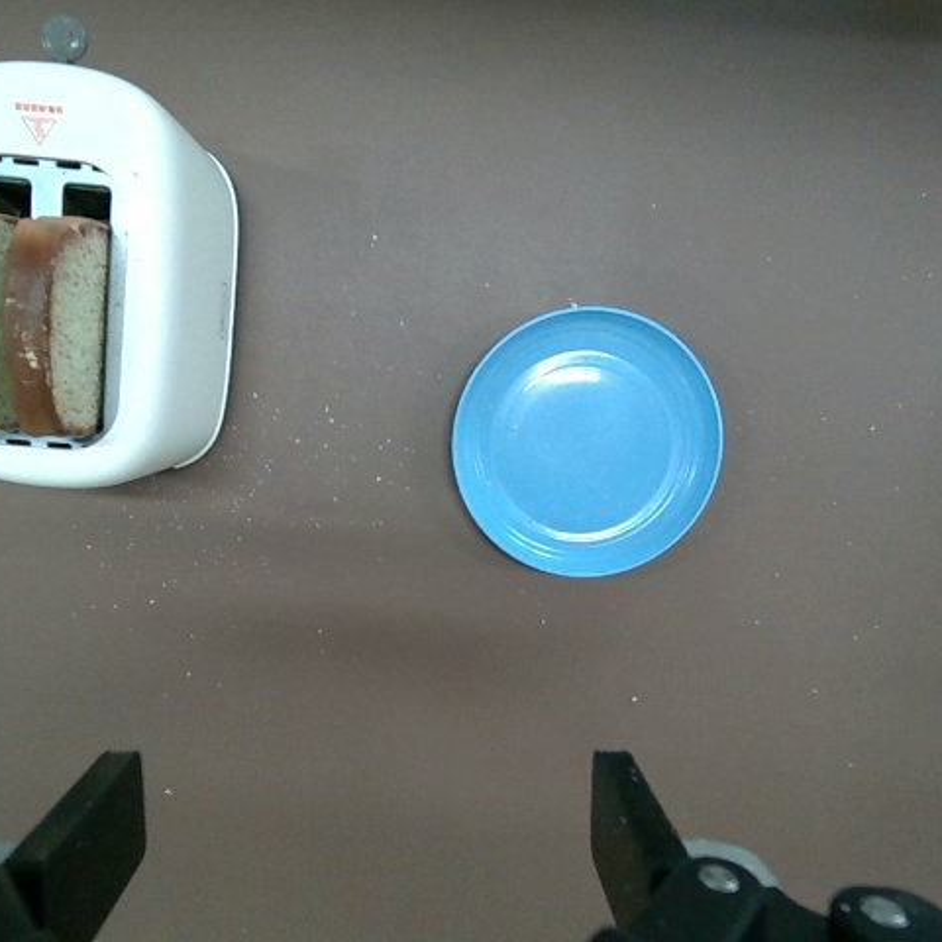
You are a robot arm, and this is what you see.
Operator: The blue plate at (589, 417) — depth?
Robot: That's 56.9 centimetres.
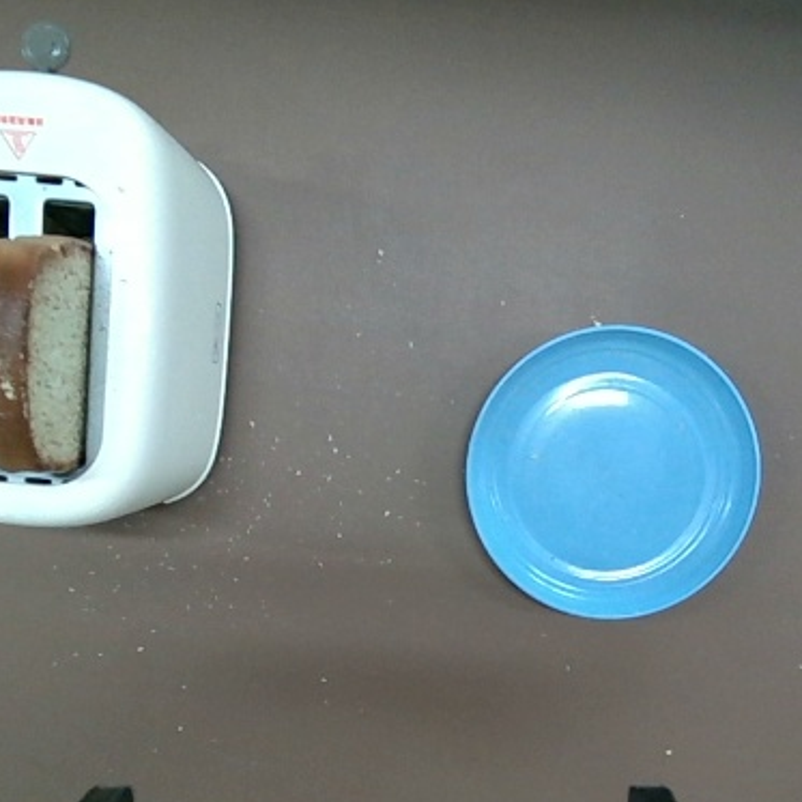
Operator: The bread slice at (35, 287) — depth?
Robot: That's 33.8 centimetres.
